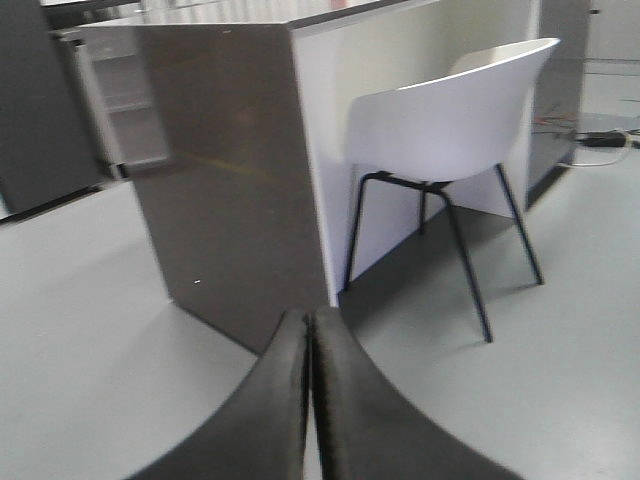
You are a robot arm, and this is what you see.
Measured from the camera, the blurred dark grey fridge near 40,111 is 2.51 meters away.
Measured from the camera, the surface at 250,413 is 0.08 meters away.
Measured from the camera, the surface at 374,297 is 1.66 meters away.
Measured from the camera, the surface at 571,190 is 2.16 meters away.
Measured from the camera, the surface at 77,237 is 2.33 meters away.
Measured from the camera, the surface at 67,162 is 2.68 meters away.
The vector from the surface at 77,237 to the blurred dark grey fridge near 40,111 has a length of 0.71 meters.
